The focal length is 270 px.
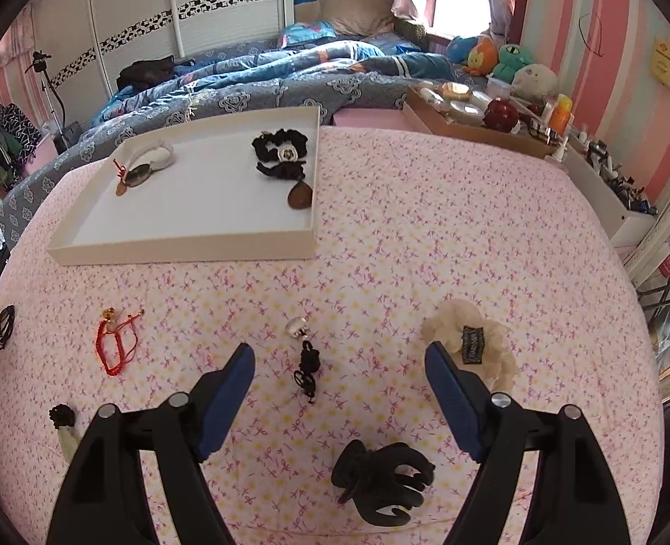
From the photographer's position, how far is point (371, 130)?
13.51 inches

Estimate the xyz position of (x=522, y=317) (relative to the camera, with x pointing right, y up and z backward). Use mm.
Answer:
(154, -37, -184)

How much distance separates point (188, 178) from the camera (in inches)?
11.16

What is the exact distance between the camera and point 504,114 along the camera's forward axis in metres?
0.385

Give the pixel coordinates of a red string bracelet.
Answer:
[115,343]

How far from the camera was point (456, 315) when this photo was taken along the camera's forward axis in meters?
0.175

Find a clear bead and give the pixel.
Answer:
(297,327)

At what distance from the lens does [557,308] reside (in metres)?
0.187

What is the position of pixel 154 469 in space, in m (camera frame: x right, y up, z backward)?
(-0.122, -0.132, -0.117)

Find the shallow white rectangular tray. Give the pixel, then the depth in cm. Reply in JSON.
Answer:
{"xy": [186, 250], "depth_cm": 19.9}

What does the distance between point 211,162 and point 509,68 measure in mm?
1071

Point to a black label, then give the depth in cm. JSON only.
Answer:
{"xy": [476, 346], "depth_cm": 15.7}

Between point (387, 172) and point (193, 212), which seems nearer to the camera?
point (193, 212)

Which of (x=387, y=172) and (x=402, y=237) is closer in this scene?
(x=402, y=237)

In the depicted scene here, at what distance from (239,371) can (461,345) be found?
0.439 feet

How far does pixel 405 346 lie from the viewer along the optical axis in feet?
0.576

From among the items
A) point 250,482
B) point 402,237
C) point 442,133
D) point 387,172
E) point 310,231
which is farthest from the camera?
point 442,133

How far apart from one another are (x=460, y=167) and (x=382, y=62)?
0.666 m

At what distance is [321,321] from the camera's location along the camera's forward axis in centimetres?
18.7

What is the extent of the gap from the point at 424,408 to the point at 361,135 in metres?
0.319

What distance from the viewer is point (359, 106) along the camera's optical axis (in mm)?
591
